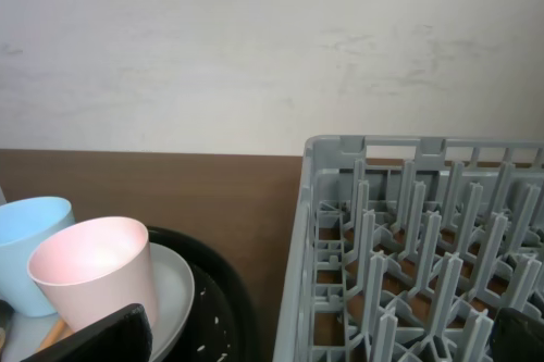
> With the pink cup at x=90, y=264 held still, would the gripper need to move right to line up with it?
No
> Where the pale plate at x=174, y=284 is the reference, is the small light-blue cup at x=15, y=226 right or left of it in the photo?
Left
> Does the gripper overshoot the pink cup at x=90, y=264 with its fingertips when it advances 0.11 metres in its pointing direction?
No
> Ignoring left and right, is the pale plate at x=174, y=284 up or down from the small light-blue cup at x=15, y=226 in the picture?
Down
